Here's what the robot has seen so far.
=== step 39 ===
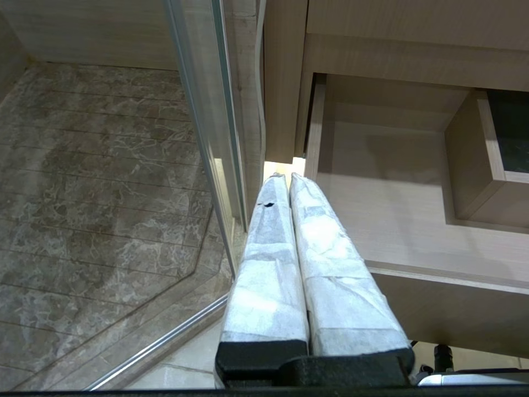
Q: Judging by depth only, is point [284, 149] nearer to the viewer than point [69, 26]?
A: yes
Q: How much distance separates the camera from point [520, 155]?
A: 27.3 inches
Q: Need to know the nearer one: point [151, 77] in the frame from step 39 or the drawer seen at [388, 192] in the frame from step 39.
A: the drawer seen at [388, 192] in the frame from step 39
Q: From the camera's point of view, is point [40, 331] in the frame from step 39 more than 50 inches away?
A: no
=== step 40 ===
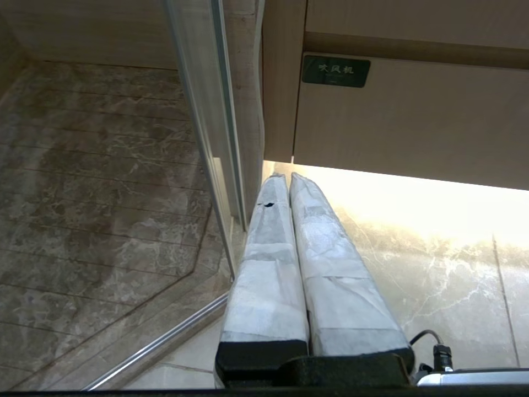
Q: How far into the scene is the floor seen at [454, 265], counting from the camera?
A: 31.7 inches
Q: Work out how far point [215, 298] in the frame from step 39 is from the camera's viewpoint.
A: 29.3 inches
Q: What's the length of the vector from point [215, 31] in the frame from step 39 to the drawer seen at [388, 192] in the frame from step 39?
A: 17.1 inches
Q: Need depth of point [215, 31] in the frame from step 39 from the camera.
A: 11.1 inches
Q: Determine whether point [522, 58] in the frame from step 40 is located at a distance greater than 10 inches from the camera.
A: yes
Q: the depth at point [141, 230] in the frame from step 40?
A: 32.7 inches
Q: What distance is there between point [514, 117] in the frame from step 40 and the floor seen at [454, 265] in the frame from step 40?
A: 14.6 inches
